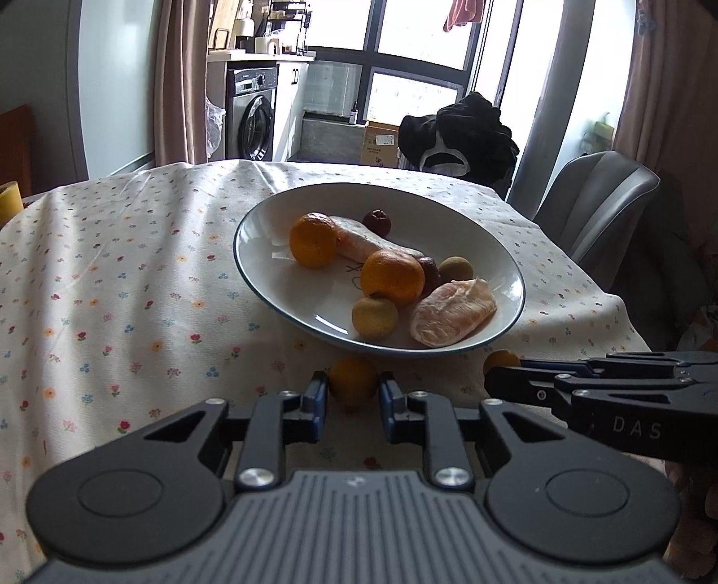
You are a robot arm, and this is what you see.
camera distance difference the point at (126,201) vs the kumquat located at (353,381): 17 cm
viewer distance to the point at (330,12): 196 cm
the point at (157,241) camera range: 26 cm
the point at (283,501) observed depth: 5 cm
distance between the kumquat located at (353,381) and the point at (157,241): 22 cm
the point at (74,343) depth (from camera): 16 cm
nearer item, the point at (451,52) vs the point at (510,324): the point at (510,324)
